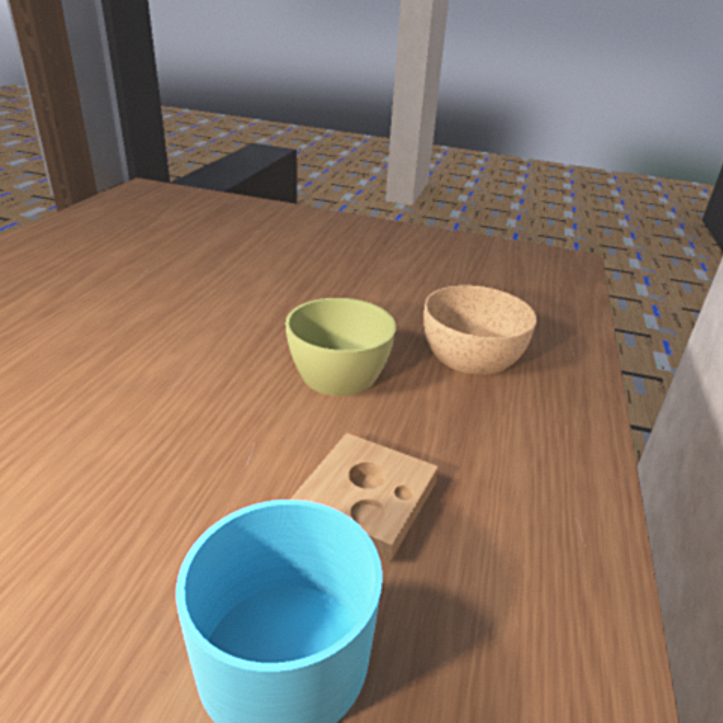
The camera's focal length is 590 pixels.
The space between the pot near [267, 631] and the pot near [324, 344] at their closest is 0.251 m.
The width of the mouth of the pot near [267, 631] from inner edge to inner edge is 0.126 m.
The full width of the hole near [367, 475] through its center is 0.038 m.
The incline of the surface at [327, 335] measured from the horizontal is 72°.
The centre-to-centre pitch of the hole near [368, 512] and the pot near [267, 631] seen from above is 0.140 m.
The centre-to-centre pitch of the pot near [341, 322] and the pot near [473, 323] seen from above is 0.202 m.
